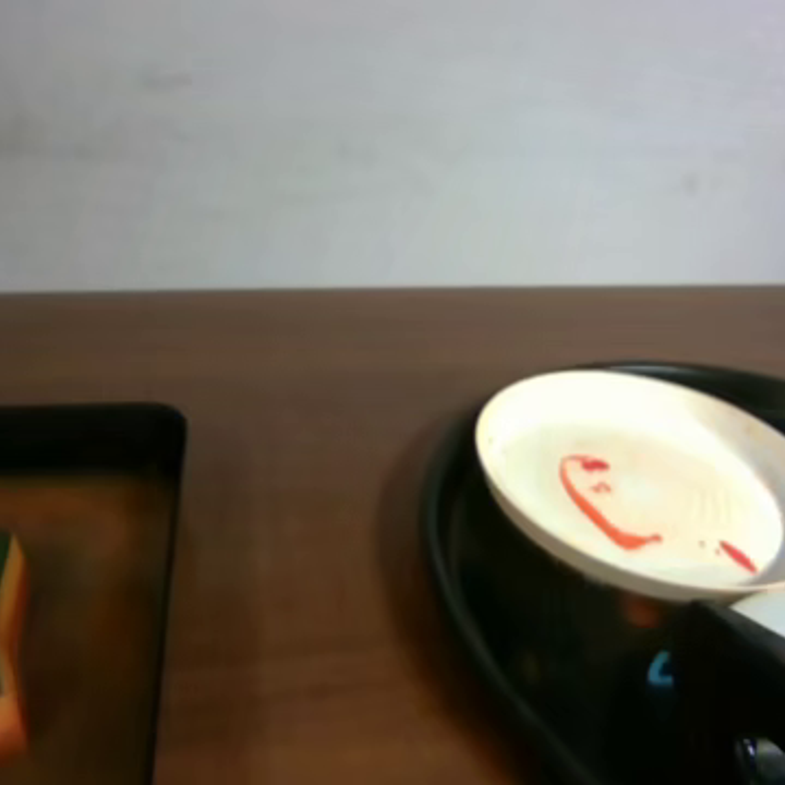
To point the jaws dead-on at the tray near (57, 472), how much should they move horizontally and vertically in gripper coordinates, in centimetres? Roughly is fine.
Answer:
Left: 15 centimeters, then down: 14 centimeters
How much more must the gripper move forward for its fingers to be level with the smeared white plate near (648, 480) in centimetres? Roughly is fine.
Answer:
27 centimeters
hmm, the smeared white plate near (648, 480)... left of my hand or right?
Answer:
Right
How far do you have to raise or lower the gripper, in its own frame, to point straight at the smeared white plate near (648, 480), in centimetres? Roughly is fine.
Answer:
Down: 15 centimeters
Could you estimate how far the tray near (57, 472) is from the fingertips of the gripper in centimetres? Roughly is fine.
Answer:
33 centimeters
